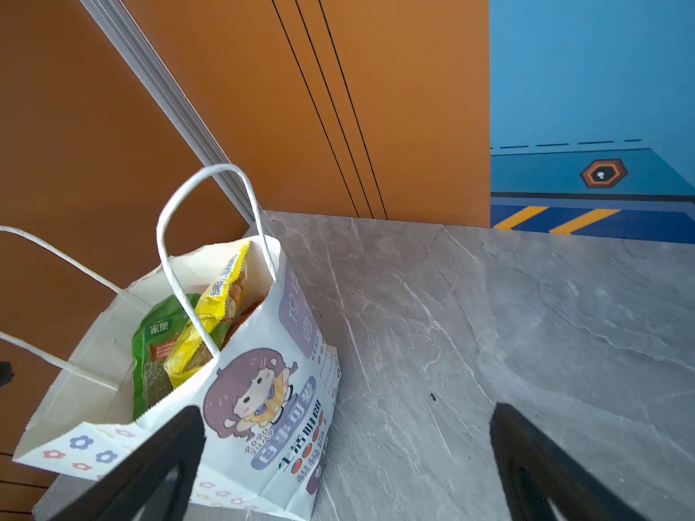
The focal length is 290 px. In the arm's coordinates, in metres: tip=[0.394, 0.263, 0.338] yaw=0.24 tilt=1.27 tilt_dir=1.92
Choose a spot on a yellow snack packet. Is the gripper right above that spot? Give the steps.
Yellow snack packet: pixel (218, 305)
Spot straight below the gripper: (448, 519)
Offset right in the image ≈ -0.150 m
Offset up in the image ≈ 0.129 m
Image right, in the arm's axes = (cos(yaw), sin(yaw)) = (cos(0.24), sin(0.24)) = (0.971, 0.238)
Image up, in the arm's axes = (-sin(yaw), cos(yaw)) = (-0.238, 0.971)
Move = offset right × image right + offset up × image up = -0.150 × (0.971, 0.238) + 0.129 × (-0.238, 0.971) = (-0.176, 0.090) m
Target = tip + move = (0.394, 0.263) + (-0.176, 0.090) = (0.218, 0.353) m
Length of the move = √((-0.176)² + 0.090²) = 0.198 m
Lined up (within 0.02 m)? 0.198 ≥ 0.02, so no
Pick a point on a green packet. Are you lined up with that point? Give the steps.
Green packet: pixel (163, 324)
Spot straight below the gripper: (448, 519)
Offset right in the image ≈ -0.235 m
Offset up in the image ≈ 0.139 m
Image right, in the arm's axes = (cos(yaw), sin(yaw)) = (cos(0.24), sin(0.24)) = (0.971, 0.238)
Image up, in the arm's axes = (-sin(yaw), cos(yaw)) = (-0.238, 0.971)
Move = offset right × image right + offset up × image up = -0.235 × (0.971, 0.238) + 0.139 × (-0.238, 0.971) = (-0.261, 0.079) m
Target = tip + move = (0.394, 0.263) + (-0.261, 0.079) = (0.133, 0.342) m
Length of the move = √((-0.261)² + 0.079²) = 0.273 m
Lined up (within 0.02 m)? 0.273 ≥ 0.02, so no
